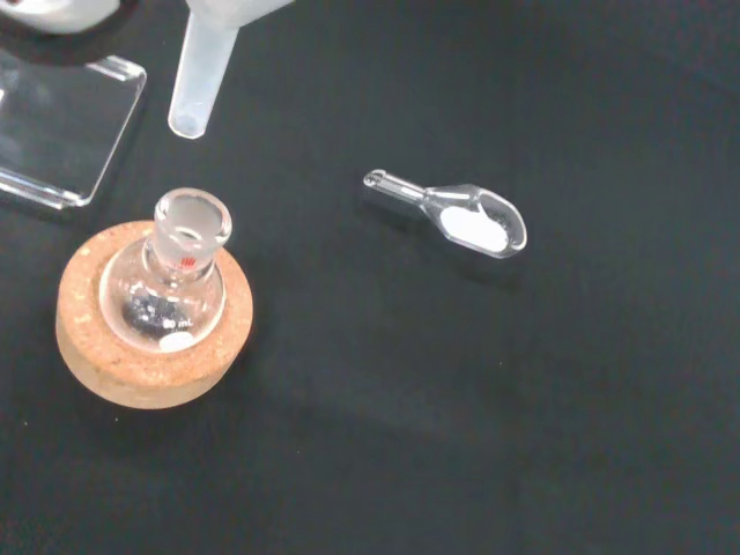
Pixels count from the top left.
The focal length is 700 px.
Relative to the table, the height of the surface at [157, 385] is 2.8 cm.
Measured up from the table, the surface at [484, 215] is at 1.5 cm.
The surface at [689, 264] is 0.0 cm above the table.
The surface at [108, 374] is 2.7 cm above the table.
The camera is 30.4 cm above the table.
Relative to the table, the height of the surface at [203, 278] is 5.7 cm.
